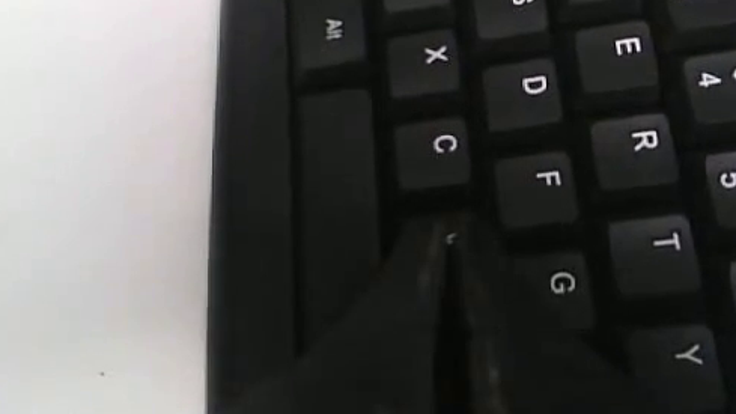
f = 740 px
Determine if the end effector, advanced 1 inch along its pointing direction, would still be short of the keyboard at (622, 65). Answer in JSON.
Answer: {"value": true}
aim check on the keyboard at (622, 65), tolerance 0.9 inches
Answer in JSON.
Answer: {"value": false}
